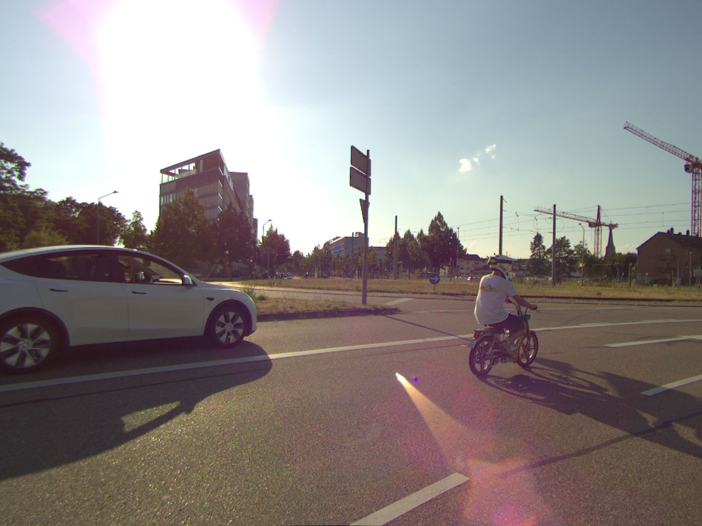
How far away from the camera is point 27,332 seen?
17.2 ft

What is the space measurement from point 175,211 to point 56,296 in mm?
62144

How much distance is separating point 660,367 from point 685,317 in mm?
8809

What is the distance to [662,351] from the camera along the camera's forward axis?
8196 millimetres

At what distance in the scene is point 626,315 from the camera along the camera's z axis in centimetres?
1401

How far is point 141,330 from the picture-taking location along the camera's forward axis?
6.29 metres

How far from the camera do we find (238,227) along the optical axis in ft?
231

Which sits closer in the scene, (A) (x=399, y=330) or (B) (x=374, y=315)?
(A) (x=399, y=330)

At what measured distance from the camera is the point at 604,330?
10.7 m

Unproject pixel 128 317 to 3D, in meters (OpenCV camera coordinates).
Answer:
(-3.23, 0.75, 6.14)

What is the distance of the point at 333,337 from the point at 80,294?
14.3ft

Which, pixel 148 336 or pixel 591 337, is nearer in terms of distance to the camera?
pixel 148 336

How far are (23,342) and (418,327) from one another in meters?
7.53

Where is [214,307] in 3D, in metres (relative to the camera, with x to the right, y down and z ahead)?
(-2.32, 0.73, 7.22)

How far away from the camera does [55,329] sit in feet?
18.0

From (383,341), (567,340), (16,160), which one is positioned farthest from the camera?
(16,160)

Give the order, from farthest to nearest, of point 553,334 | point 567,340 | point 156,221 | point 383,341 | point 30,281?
point 156,221 → point 553,334 → point 567,340 → point 383,341 → point 30,281

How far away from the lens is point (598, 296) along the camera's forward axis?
21.5 m

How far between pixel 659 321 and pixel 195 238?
58191 mm

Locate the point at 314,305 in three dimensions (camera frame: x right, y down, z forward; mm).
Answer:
(-1047, 1164, 12338)

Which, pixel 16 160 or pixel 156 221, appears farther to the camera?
pixel 156 221

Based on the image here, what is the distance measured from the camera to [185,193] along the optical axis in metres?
64.0

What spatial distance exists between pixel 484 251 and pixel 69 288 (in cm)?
557
